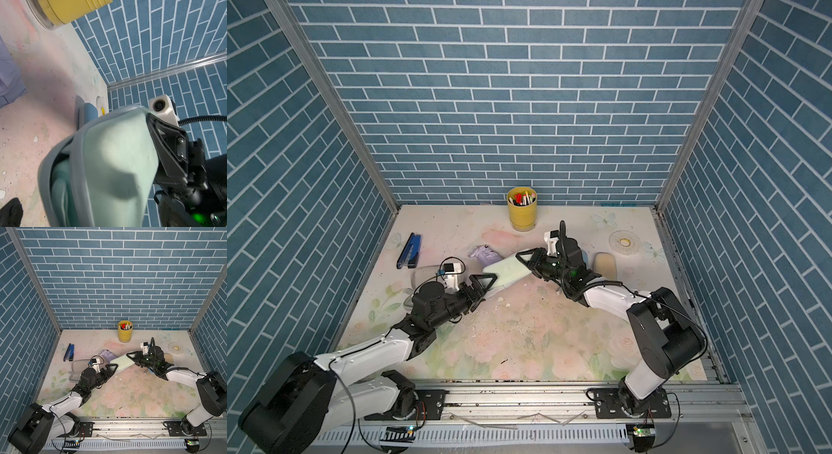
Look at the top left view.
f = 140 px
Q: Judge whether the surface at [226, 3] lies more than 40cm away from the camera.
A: yes
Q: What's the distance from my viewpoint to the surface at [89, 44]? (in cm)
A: ~60.1cm
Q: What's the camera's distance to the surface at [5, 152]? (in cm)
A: ~16.9cm
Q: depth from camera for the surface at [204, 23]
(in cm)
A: ~61.3cm
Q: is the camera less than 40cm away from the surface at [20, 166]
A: yes
